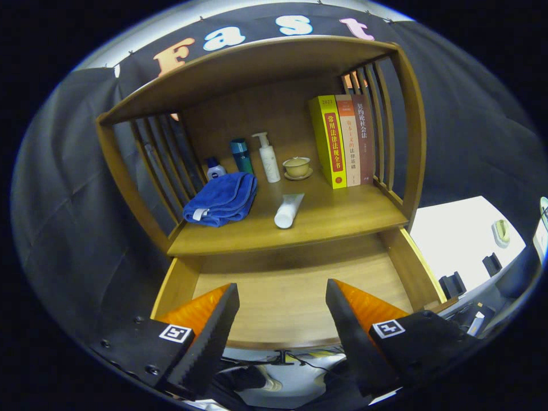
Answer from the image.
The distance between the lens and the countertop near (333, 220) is 0.355 metres.
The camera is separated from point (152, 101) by 0.260 metres.
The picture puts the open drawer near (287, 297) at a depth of 0.349 metres.
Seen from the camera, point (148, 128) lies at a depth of 0.349 metres.
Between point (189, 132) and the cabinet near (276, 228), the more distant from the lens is point (189, 132).
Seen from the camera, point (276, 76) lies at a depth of 0.366 metres.
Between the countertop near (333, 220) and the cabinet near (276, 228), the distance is 0.116 metres.
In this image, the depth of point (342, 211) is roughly 0.374 metres.
